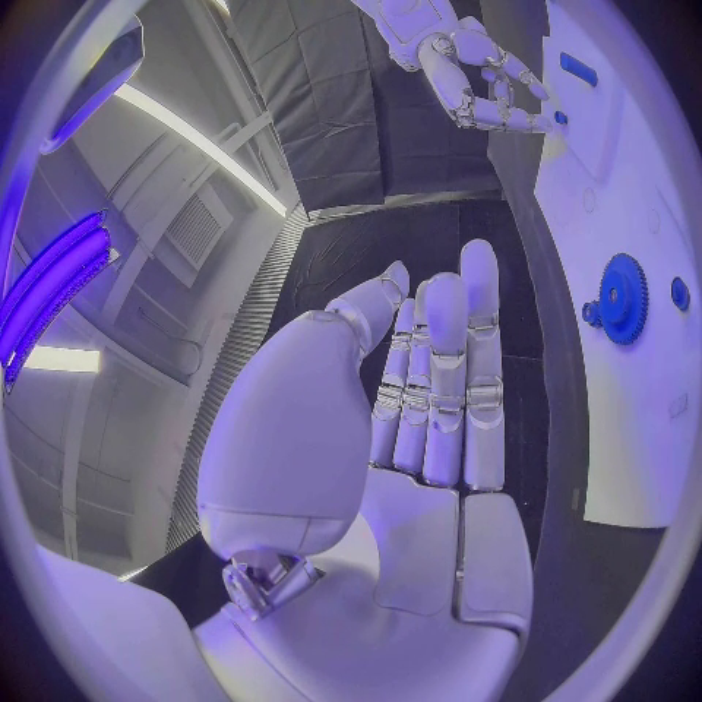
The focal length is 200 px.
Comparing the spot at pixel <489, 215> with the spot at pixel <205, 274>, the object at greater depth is the spot at pixel <205, 274>.
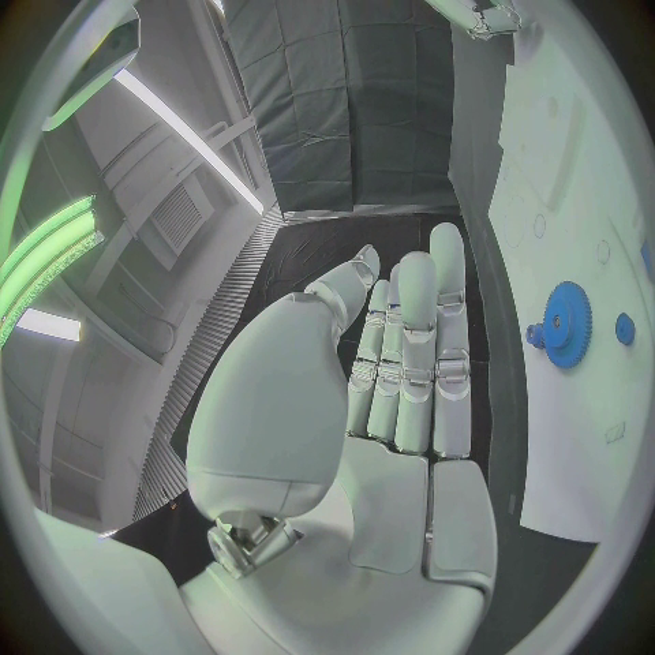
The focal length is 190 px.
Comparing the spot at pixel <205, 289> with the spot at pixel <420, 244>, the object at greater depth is the spot at pixel <205, 289>.
